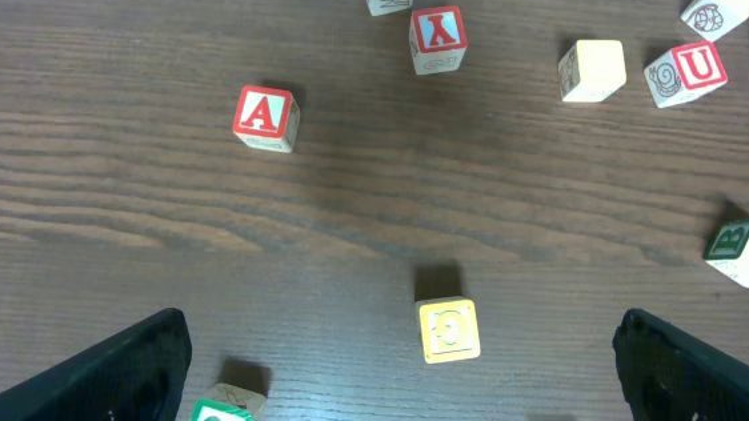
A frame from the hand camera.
(1) How far is the block at (729,0) displaced sideways from the gripper fingers? I need it in meters. Roughly is fine.
Solution: 0.22 metres to the right.
(2) Find the gripper-frame vertical offset from the pointing axis to the block at (729,0). I need it in meters. Roughly is fine.
Solution: Moving 0.06 metres up aligns it.
(3) After going 0.072 metres forward, am I still short of the yellow-faced cube at (444,315)? True or false?
Solution: True
(4) So is the yellow-faced cube at (444,315) left of the fingers, or right of them?
Solution: Looks like right.
(5) how much further does the gripper need to advance to be level with the block at (729,0)
I need it in meters. Roughly is fine.
Solution: About 0.23 metres along the axis.
